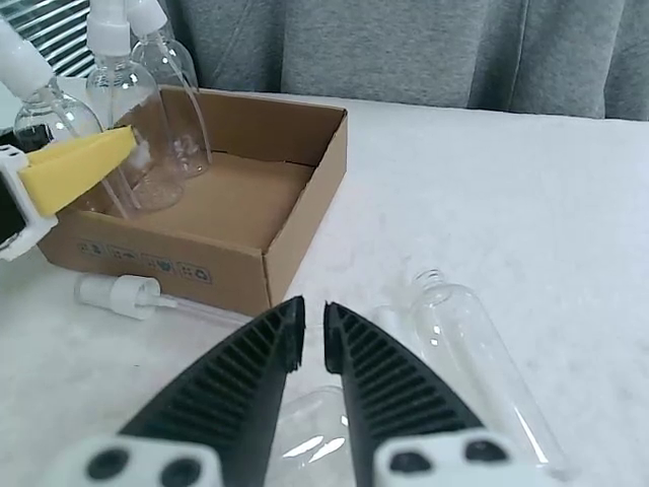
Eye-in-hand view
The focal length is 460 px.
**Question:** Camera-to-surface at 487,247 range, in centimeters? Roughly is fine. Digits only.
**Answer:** 29

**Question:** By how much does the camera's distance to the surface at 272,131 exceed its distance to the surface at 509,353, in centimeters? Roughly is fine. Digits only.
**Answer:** 10

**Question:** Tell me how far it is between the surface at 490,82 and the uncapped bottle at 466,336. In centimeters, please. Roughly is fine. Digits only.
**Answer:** 29

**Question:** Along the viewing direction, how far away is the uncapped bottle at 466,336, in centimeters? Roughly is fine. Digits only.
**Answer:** 25

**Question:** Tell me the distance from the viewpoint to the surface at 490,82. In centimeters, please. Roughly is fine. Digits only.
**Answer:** 43

